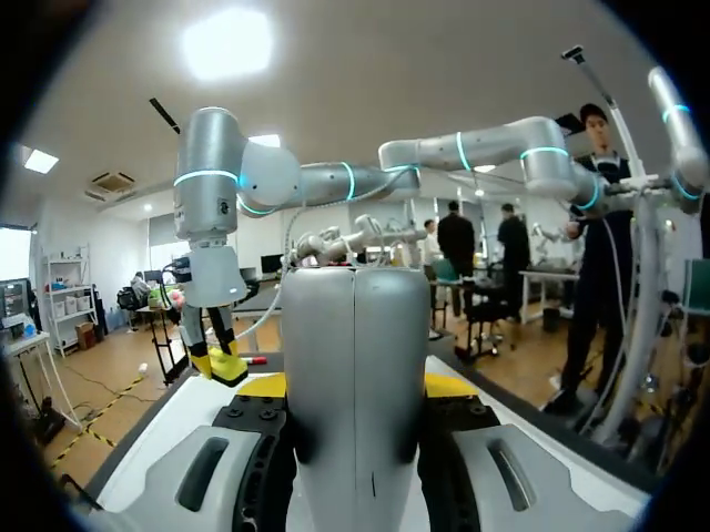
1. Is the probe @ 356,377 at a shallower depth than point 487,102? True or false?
True.
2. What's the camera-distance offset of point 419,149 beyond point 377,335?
Approximately 18.0 inches.
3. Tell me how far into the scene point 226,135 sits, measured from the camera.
Approximately 9.7 inches.
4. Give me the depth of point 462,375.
Approximately 16.4 inches.
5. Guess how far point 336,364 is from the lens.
Approximately 2.6 inches.
